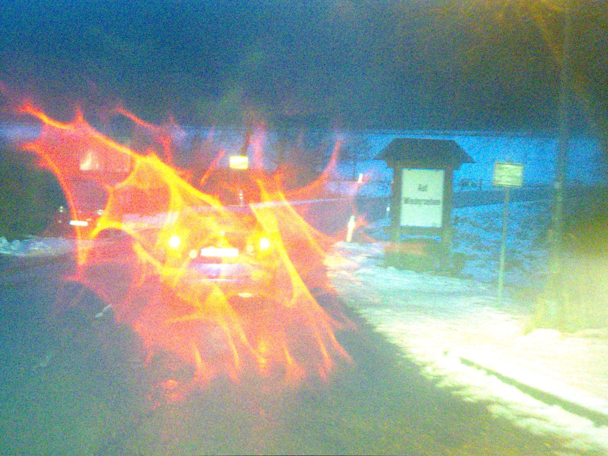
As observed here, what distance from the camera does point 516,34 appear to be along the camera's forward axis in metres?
19.7

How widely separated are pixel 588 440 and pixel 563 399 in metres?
1.06

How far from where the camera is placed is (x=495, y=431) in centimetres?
900

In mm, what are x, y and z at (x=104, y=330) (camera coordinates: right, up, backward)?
(-2335, -1196, -15218)

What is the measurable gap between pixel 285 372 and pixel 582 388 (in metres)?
3.00

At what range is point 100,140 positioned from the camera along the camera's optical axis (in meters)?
46.9

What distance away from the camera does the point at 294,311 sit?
18.1 metres

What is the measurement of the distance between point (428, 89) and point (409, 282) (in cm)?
533

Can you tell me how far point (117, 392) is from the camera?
422 inches

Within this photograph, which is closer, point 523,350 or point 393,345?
point 523,350

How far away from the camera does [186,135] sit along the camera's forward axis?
2687 inches

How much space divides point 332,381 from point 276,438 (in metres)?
2.58

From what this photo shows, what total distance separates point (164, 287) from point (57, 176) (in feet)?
66.3

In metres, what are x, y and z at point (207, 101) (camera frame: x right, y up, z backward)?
(-5.04, 6.59, -68.14)

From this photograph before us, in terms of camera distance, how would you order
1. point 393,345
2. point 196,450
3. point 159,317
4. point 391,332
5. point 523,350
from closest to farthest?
point 196,450 < point 523,350 < point 393,345 < point 391,332 < point 159,317

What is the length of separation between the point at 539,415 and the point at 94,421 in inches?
128

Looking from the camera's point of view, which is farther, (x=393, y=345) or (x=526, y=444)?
(x=393, y=345)

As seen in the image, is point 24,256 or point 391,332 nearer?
point 391,332

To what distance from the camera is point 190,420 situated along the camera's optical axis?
30.7 ft

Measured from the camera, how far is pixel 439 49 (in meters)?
21.1

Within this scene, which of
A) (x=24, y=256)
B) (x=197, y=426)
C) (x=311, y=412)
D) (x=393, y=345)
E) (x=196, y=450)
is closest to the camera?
(x=196, y=450)

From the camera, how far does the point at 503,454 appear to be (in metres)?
8.19

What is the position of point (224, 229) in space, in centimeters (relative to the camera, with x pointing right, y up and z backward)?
(-110, -2, -1809)
